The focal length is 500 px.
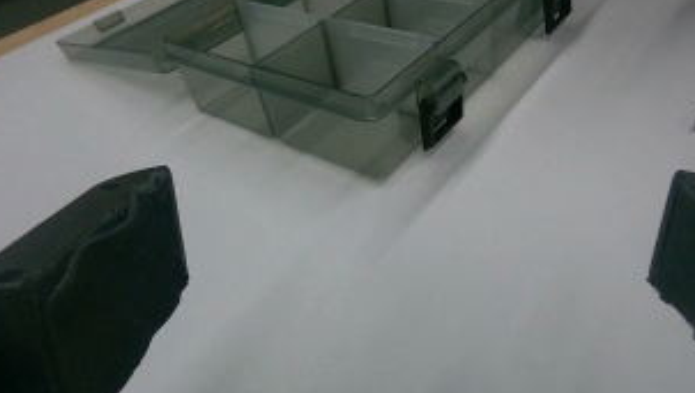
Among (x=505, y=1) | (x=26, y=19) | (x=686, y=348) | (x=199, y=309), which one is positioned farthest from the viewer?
(x=26, y=19)

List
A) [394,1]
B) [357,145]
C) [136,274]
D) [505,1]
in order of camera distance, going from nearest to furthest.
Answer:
1. [136,274]
2. [357,145]
3. [505,1]
4. [394,1]

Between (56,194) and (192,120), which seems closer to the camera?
(56,194)

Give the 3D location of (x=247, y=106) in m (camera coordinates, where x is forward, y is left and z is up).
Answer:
(0.239, 0.046, 0.042)

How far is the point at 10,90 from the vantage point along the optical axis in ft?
1.090

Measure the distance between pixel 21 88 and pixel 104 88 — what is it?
0.062 m

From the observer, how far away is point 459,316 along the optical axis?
0.516 feet

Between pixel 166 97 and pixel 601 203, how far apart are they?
0.236 metres

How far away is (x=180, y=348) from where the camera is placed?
167 millimetres

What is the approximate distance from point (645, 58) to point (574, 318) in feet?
0.554

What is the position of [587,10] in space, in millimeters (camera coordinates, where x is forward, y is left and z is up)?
(295, -146, 113)

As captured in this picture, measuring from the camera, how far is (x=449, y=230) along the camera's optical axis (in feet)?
0.604

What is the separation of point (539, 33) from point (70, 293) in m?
0.283

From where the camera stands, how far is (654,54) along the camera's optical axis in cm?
25.0

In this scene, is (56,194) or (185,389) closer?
(185,389)

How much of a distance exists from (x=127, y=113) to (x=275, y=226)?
5.49 inches

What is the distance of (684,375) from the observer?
130mm

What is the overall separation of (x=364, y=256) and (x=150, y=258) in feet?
0.355

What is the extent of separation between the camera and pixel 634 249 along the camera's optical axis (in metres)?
0.164

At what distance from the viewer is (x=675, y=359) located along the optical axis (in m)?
0.134

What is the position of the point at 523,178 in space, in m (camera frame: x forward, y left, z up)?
(0.198, -0.071, 0.007)

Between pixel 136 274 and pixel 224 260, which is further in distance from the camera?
pixel 224 260

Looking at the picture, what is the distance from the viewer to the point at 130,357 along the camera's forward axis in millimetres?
77
